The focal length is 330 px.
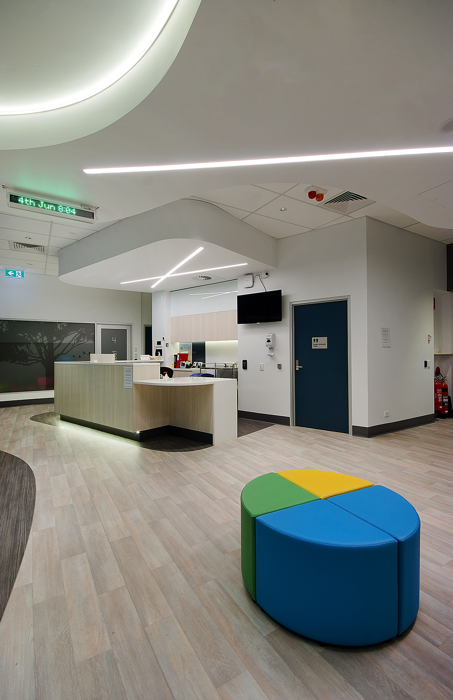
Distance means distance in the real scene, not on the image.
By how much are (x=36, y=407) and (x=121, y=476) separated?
19.7 ft

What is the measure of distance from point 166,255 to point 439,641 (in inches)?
214

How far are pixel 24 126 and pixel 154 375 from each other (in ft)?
11.4

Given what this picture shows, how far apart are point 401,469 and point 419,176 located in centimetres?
316

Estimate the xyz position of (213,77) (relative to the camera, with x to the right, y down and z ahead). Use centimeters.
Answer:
(-8, -169, 208)

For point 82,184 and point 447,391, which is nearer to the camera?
point 82,184

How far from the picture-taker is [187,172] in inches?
124

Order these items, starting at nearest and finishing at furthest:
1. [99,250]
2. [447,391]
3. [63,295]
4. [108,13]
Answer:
1. [108,13]
2. [99,250]
3. [447,391]
4. [63,295]

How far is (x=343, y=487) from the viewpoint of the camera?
6.88ft

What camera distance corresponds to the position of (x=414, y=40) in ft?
6.07

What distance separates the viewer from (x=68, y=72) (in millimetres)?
2504

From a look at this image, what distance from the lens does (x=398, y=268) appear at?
5863 millimetres

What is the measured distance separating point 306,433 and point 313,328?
6.12ft

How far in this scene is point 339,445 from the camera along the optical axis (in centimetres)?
493

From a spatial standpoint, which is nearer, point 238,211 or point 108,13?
point 108,13

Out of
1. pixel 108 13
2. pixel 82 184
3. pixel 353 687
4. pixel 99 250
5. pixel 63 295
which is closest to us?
pixel 353 687

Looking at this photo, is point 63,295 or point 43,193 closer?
point 43,193

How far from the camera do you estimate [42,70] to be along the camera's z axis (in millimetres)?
2486

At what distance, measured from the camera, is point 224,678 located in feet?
4.63

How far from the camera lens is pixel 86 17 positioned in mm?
2102

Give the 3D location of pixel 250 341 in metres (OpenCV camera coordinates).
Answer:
(0.50, -0.18, 6.97)

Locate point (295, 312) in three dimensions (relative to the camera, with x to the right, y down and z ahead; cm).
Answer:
(131, -72, 632)

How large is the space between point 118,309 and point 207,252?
19.0 feet
